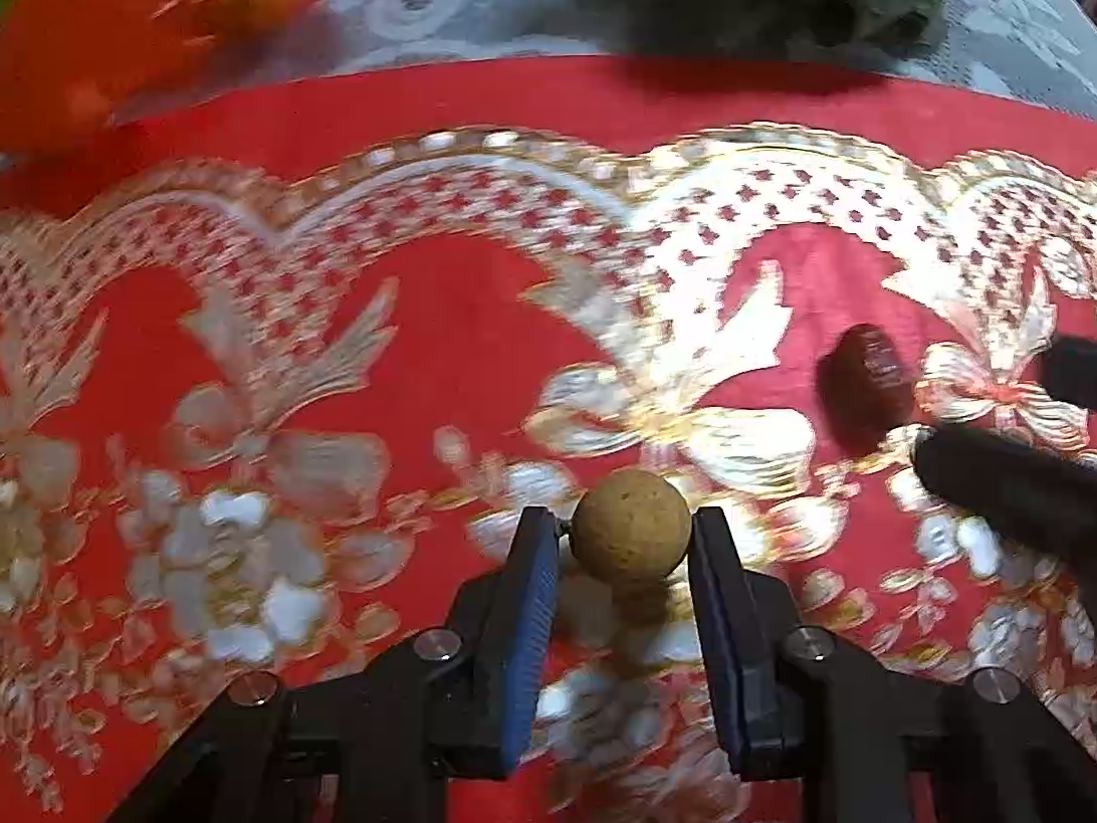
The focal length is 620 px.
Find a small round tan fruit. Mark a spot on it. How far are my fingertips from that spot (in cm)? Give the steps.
Where the fingertips would meet: at (622, 524), depth ≈ 13.1 cm
Small round tan fruit: at (631, 526), depth ≈ 10.7 cm
Forward = object depth − fingertip depth = 10.7 − 13.1 = -2.4 cm
Right of the fingertips ≈ 0.2 cm
Down from the fingertips ≈ -0.6 cm
Total distance = √(forward² + right² + down²) = √((-2.4)² + 0.2² + (-0.6)²) = 2.5 cm
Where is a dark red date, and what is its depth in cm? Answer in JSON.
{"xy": [870, 378], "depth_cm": 14.5}
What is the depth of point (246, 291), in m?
0.155
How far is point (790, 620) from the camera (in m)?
0.086
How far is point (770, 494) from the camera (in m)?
0.146
